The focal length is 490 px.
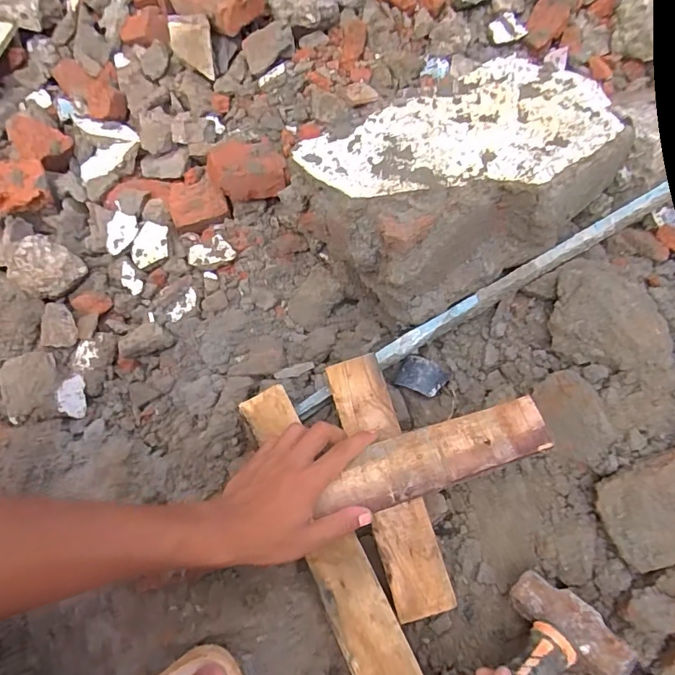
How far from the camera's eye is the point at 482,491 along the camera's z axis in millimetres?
535

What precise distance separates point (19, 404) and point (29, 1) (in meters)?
0.71

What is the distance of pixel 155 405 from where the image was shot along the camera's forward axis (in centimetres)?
59.9

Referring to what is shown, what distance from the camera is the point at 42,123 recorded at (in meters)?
0.79

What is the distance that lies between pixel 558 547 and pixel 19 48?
114.0cm

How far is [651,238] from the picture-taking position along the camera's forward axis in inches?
24.20

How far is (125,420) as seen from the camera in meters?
0.60

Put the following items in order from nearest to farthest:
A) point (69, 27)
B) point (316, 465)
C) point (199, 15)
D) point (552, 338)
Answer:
point (316, 465) < point (552, 338) < point (199, 15) < point (69, 27)

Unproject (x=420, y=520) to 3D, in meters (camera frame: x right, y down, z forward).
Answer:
(0.079, 0.176, 0.469)

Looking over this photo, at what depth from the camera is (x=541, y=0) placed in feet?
2.45

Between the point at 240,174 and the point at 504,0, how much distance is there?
1.661 ft

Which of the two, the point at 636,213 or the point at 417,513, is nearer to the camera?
the point at 417,513

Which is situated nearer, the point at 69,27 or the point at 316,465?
the point at 316,465

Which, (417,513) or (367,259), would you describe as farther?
(367,259)

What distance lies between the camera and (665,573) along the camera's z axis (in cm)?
44.6

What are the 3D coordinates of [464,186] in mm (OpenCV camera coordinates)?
(136, -161, 523)

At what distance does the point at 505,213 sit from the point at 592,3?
0.47m

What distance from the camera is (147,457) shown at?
566 millimetres

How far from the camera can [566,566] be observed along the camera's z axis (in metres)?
0.49

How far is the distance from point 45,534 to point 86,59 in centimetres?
85.3

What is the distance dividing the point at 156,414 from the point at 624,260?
614mm

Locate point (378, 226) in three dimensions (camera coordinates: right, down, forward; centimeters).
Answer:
(4.5, -12.2, 54.0)

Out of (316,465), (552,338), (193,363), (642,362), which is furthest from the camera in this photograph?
(193,363)
